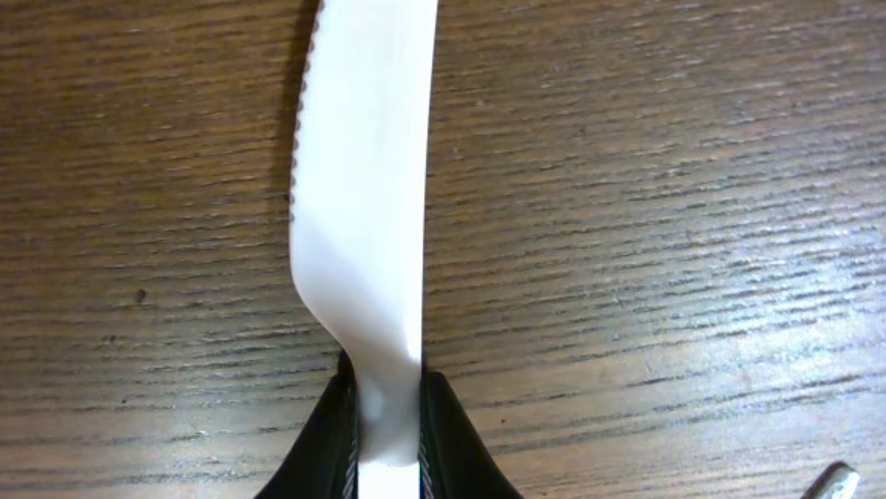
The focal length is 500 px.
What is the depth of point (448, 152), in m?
0.09
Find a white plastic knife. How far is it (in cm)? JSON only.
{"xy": [358, 150], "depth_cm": 8.2}
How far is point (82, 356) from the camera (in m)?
0.10
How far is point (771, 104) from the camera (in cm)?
8.5
